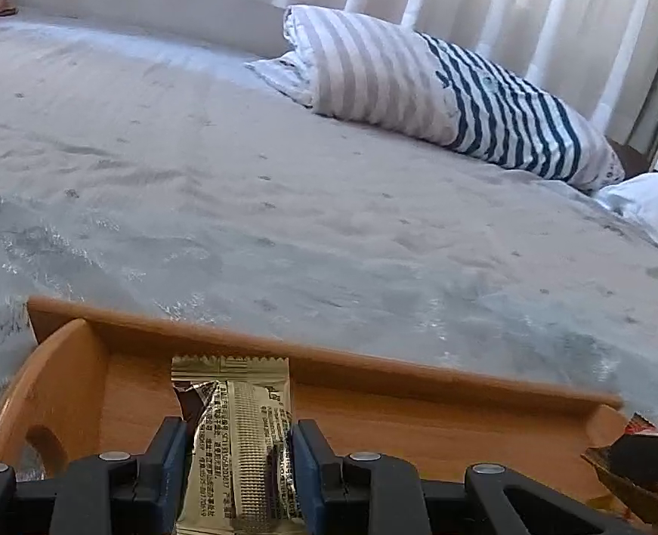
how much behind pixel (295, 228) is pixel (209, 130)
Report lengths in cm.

19.7 centimeters

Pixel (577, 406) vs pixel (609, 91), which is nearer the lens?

pixel (577, 406)

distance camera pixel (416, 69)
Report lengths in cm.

111.1 centimeters

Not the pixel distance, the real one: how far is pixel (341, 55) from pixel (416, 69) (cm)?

17.6 centimeters

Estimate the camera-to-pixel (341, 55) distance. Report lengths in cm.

103.0 centimeters

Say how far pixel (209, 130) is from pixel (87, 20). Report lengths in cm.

90.6 centimeters

